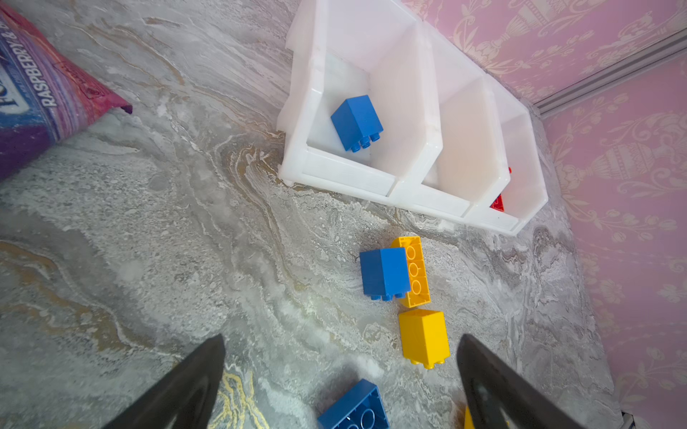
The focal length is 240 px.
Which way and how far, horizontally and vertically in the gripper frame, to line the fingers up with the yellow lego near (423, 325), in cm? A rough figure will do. 8 cm right, 10 cm down
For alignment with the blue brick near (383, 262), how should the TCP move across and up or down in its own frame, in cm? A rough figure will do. 4 cm right, 5 cm down
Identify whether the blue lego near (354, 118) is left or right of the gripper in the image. right
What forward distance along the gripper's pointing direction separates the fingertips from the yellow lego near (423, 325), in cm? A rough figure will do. 9 cm
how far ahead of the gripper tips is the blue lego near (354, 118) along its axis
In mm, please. 182 mm
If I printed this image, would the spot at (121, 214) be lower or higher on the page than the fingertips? higher
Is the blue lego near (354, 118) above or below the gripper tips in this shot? above
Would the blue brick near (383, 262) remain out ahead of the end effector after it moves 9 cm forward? yes
